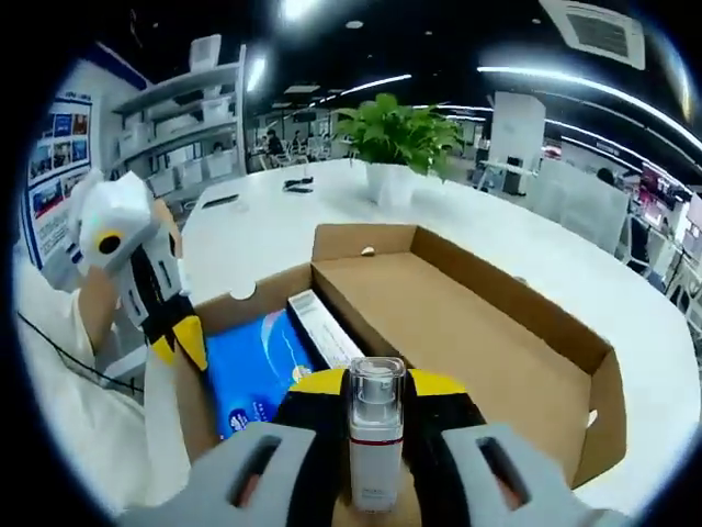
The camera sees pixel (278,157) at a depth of 437.0 cm.
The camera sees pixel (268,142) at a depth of 436.1 cm.
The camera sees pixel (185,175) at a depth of 153.3 cm.
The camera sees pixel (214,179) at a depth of 172.4 cm.
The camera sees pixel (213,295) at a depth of 31.7 cm.
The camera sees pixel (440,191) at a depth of 89.7 cm.
